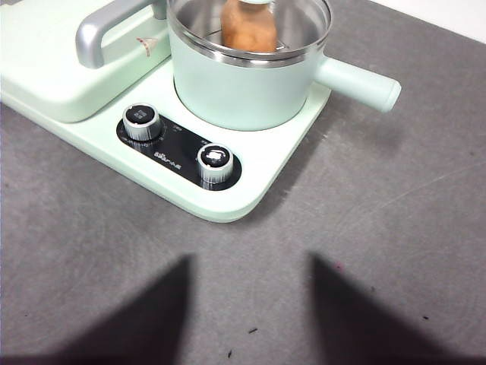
(1) Which has less clearance from the photo's top edge, the lid @ (44, 77) or the knob @ (215, 157)?
Solution: The lid
(2) If the lid @ (44, 77) were pushed sideways toward the image's middle, would it go left or right?
Solution: Right
(3) Cutting away the image from the bottom up, is the knob @ (215, 157) gone before the lid @ (44, 77)?
Solution: Yes
(4) For the shortest reach from an image edge to the lid @ (44, 77), should the arm enter from the right or left edge?
Solution: Left
